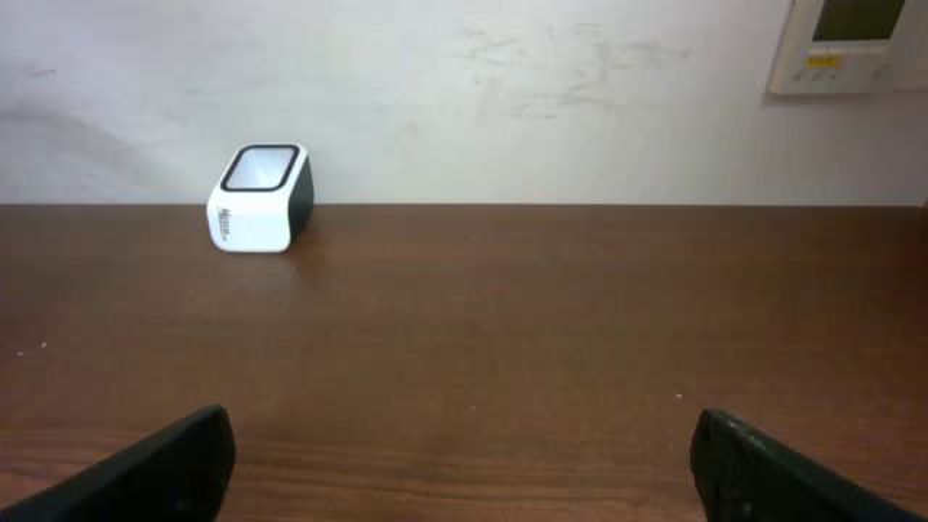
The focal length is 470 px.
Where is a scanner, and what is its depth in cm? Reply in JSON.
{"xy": [263, 196], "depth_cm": 49.9}
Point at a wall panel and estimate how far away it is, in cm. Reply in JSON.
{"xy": [856, 42], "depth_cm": 50.3}
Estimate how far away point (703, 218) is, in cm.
58.5
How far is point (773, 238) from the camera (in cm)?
53.6
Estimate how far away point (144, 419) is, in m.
0.317
